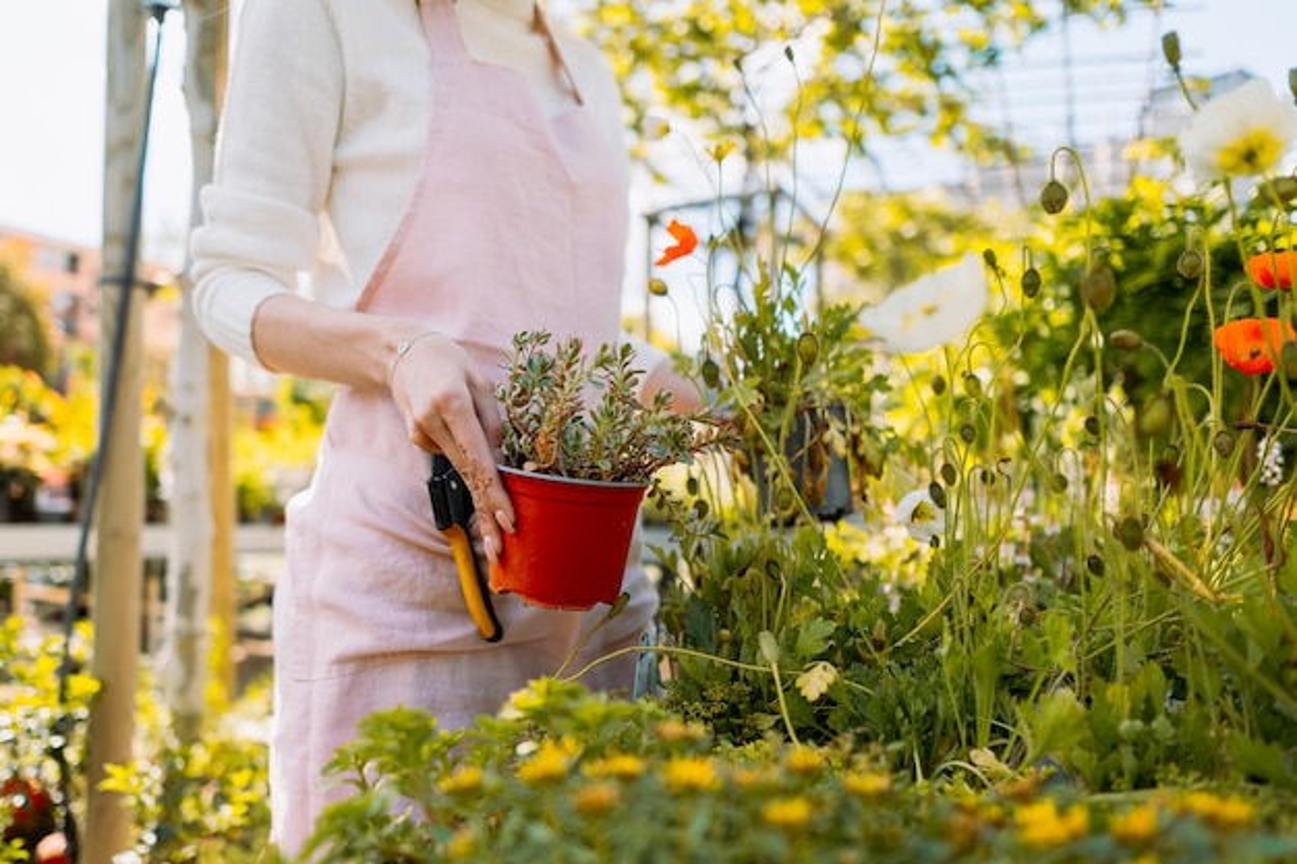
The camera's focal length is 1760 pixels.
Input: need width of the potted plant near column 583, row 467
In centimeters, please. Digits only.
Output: 16.7
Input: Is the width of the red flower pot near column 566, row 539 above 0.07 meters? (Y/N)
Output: Y.
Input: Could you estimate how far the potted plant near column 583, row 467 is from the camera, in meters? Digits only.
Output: 1.322
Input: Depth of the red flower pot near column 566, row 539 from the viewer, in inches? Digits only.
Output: 51.5
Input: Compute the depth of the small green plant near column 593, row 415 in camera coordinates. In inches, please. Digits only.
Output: 51.2
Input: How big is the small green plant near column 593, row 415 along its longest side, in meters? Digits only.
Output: 0.172
